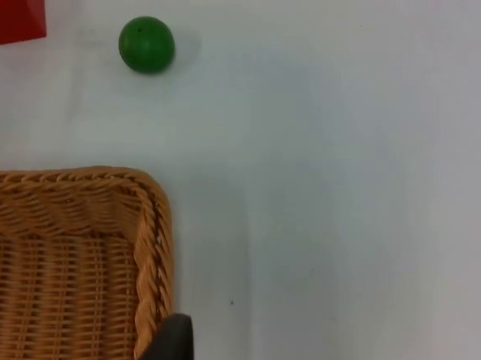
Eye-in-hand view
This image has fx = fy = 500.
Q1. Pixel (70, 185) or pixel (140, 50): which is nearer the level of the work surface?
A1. pixel (140, 50)

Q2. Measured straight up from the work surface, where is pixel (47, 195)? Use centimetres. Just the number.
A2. 5.9

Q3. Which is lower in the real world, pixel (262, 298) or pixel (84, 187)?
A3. pixel (262, 298)

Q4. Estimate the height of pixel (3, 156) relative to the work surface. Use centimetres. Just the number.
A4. 0.0

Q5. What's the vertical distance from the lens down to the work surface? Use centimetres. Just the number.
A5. 36.4

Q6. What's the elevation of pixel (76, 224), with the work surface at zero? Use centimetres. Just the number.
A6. 2.3

